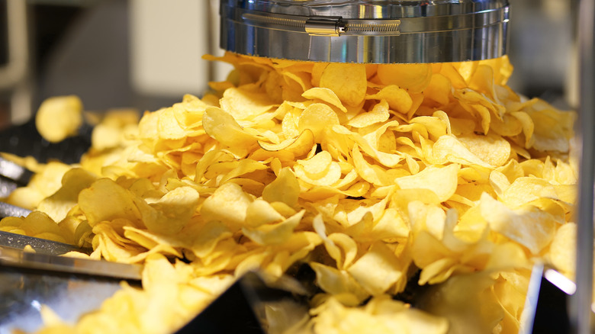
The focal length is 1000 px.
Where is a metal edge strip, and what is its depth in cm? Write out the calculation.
Position in the image: (370, 23)
Edges: (221, 14), (507, 20)
Span in the image = sqrt((507 - 221)**2 + (20 - 14)**2) = 286 px
Real span ~ 25.7 cm
Distance = focal length * real span / span in the image = 1000 * 25.7 / 286 = 89.9 cm
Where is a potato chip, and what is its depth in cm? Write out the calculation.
Position in the image: (519, 223)
Edges: (480, 206), (552, 238)
Span in the image = sqrt((552 - 480)**2 + (238 - 206)**2) = 79 px
Real span ~ 6.4 cm
Distance = focal length * real span / span in the image = 1000 * 6.4 / 79 = 81.0 cm
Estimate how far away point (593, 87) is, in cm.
69.1
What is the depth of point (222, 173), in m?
0.930
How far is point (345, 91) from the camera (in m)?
0.923
